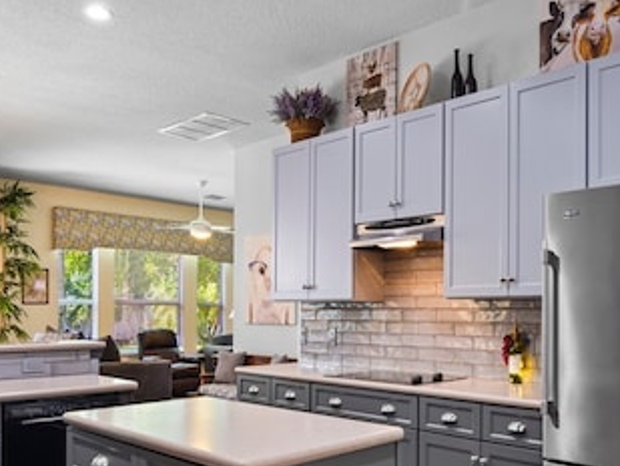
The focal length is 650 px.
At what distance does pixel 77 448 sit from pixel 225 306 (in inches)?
346

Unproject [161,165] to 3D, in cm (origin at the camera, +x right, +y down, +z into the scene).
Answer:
(-175, -77, 823)

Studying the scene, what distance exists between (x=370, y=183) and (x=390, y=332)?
0.99 m

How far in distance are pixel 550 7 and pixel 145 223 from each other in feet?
24.9

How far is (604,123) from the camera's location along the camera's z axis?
287 centimetres

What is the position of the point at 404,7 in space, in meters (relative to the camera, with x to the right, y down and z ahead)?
(0.58, -1.33, 4.00)

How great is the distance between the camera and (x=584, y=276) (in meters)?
2.43

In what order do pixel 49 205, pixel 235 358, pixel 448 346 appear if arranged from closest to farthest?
pixel 448 346, pixel 235 358, pixel 49 205

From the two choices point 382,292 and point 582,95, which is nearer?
point 582,95

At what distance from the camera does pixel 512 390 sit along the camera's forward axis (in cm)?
304

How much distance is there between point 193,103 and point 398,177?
2618 millimetres

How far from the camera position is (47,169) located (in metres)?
8.61

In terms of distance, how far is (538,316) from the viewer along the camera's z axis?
11.0ft

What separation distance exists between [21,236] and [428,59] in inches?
259

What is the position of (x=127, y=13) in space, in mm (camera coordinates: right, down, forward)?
(-1066, -1293, 4216)

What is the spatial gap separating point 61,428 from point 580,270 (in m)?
2.59

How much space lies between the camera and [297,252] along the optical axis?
14.9 ft

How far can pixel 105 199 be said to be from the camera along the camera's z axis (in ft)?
32.4

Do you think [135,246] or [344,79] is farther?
[135,246]

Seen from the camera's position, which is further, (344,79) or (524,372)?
(344,79)

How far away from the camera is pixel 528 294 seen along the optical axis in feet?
10.2

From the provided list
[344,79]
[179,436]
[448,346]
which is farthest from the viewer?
[344,79]

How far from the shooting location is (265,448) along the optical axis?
1.72m
